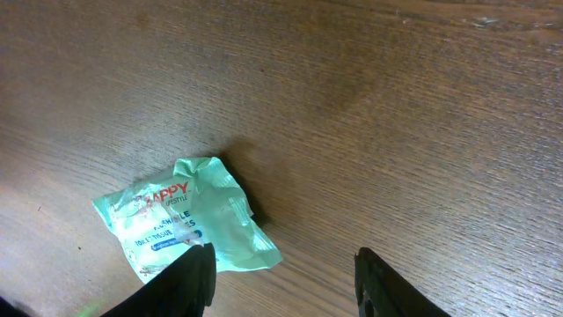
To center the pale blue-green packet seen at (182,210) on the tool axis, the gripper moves 54 mm left and 22 mm down.
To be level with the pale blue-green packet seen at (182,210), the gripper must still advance 61 mm.
